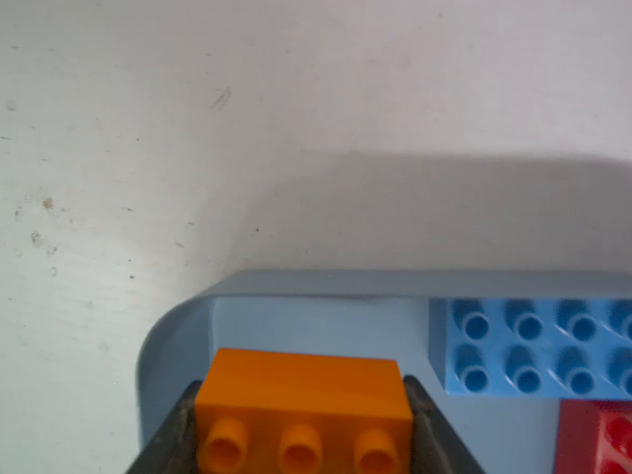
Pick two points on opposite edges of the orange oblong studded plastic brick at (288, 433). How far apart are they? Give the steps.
Actual size ~ 4.6 cm
Edges: (197, 433), (411, 433)
Size in pixels = 411 - 197 = 214 px
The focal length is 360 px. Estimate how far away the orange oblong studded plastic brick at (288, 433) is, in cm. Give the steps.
Distance from the camera = focal length * actual size / size in pixels = 360 * 4.6 / 214 = 7.7 cm
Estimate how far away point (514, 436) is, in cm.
14.3
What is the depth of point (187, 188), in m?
0.138
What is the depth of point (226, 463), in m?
0.077
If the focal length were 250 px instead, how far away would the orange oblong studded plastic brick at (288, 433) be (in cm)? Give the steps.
Distance from the camera = focal length * actual size / size in pixels = 250 * 4.6 / 214 = 5.4 cm
